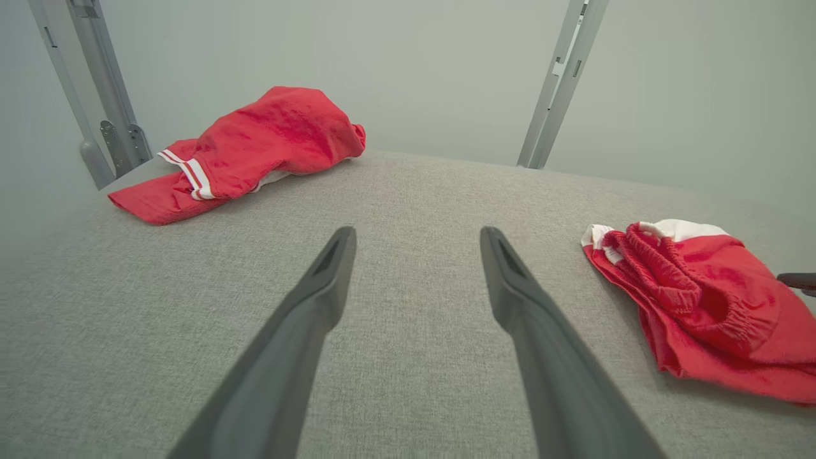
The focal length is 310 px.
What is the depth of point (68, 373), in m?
0.168
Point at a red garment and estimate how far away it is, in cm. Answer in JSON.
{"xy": [287, 136], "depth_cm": 34.6}
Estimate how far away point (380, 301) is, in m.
0.228
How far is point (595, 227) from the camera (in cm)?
29.2
